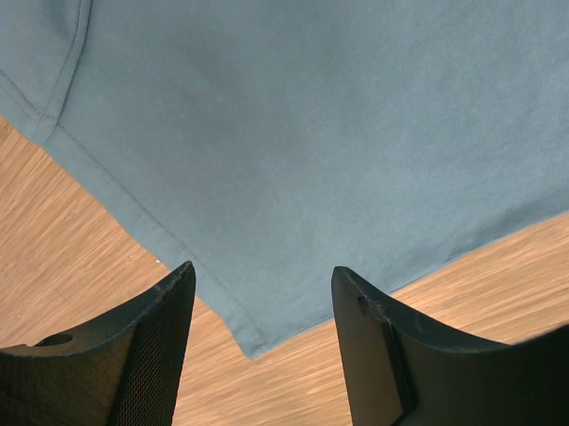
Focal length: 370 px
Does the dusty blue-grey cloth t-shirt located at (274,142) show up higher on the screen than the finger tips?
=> yes
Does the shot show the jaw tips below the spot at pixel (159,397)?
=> no
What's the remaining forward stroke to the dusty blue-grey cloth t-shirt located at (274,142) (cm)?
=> 8.5 centimetres
